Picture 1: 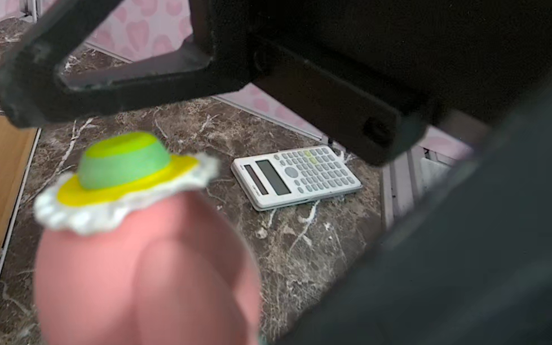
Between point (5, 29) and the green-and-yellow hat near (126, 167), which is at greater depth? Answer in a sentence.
I think point (5, 29).
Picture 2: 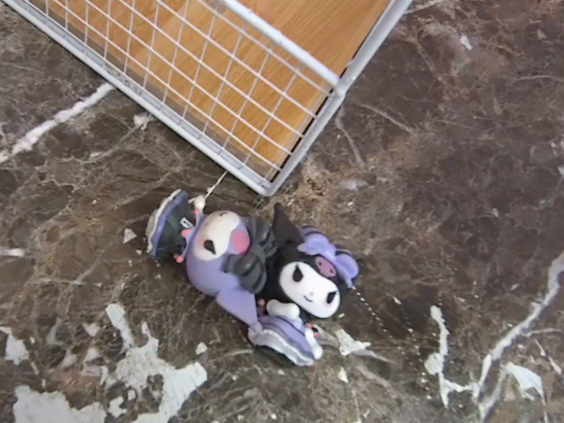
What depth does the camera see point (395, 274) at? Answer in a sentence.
It's 260mm away.
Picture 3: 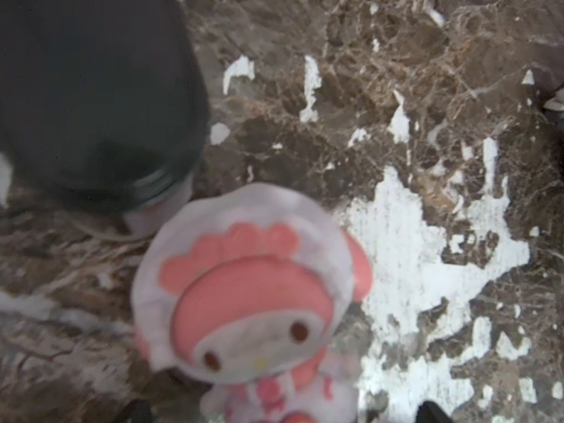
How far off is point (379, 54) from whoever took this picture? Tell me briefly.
Roughly 132mm.
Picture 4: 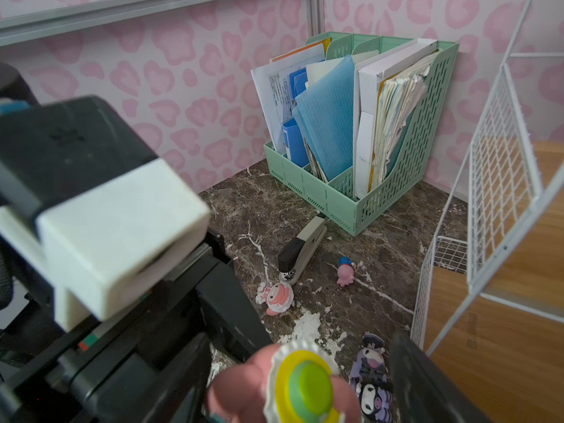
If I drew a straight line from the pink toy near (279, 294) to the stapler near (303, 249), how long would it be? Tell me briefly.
Just about 92mm.
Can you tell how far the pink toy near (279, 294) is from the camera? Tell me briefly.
Maybe 397mm.
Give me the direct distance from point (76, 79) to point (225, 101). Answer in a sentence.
I'd say 304mm.
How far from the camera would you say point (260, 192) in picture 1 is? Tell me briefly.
Approximately 503mm.
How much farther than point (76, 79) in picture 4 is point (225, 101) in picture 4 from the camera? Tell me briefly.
165mm.
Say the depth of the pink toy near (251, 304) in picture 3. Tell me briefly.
Somewhere near 78mm.
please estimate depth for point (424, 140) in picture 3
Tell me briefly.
About 141mm.
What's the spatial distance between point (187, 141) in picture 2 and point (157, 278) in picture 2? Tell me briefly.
Around 75mm.
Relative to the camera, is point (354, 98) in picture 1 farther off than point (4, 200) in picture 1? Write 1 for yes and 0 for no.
0
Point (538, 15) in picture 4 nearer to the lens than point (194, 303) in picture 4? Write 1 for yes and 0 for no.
0
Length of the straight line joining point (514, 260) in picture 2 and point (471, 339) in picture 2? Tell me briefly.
About 57mm.
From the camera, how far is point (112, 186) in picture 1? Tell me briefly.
Roughly 61mm from the viewpoint.
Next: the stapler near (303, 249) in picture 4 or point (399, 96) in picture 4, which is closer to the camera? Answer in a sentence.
Point (399, 96) in picture 4 sits closer.
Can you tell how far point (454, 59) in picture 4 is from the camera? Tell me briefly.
About 405mm from the camera.
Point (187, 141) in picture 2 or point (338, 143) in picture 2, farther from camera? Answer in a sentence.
Point (338, 143) in picture 2 is further.
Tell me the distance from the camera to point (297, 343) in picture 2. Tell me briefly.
192mm from the camera.
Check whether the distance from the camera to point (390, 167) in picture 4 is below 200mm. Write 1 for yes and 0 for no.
0
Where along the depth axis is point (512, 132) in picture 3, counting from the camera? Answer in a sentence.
I'd say 158mm.
